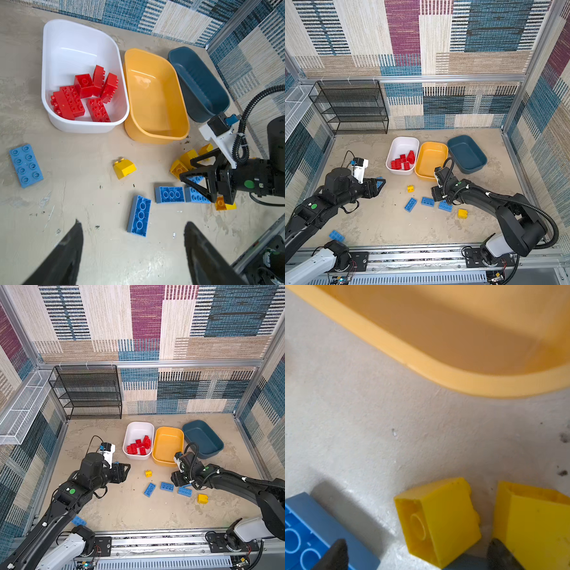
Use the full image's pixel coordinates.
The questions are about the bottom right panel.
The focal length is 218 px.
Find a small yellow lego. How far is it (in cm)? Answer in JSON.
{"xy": [437, 520], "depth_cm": 10.3}
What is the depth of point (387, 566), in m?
0.135
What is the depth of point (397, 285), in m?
0.130
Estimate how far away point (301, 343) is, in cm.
14.5
